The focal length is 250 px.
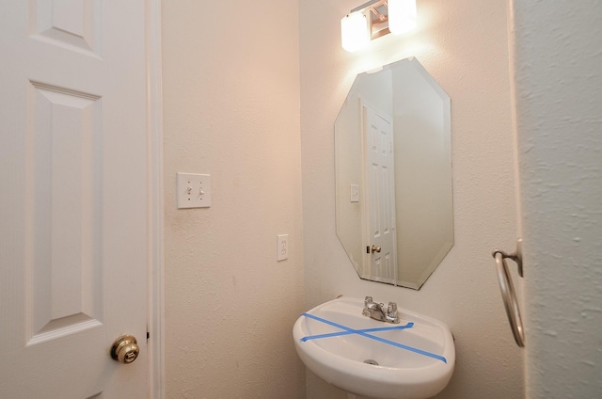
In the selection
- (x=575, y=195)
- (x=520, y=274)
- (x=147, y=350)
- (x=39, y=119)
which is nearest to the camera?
(x=575, y=195)

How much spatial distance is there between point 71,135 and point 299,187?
889 mm

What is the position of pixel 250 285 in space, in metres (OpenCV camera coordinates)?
(-0.21, 0.37, 1.05)

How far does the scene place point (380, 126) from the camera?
1.08 meters

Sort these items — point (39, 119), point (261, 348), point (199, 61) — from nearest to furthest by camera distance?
point (39, 119), point (199, 61), point (261, 348)

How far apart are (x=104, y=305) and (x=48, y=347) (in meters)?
0.12

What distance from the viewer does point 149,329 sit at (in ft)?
2.45

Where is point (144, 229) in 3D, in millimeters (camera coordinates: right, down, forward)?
(-473, 89, 742)

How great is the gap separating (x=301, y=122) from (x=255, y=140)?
1.11ft

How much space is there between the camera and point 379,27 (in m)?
1.03

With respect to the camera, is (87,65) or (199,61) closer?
(87,65)

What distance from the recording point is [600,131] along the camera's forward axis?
203mm

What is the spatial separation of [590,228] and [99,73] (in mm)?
992

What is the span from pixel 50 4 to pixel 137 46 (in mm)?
186

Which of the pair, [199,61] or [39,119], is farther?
[199,61]

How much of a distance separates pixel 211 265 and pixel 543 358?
890mm

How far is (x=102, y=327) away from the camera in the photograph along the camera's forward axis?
66 centimetres

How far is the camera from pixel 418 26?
0.96m

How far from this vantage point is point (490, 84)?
0.81 metres

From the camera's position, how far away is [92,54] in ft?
2.19

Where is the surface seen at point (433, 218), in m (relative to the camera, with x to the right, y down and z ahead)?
(0.51, 0.07, 0.94)

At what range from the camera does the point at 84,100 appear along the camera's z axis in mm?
651

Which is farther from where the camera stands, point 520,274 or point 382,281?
point 382,281
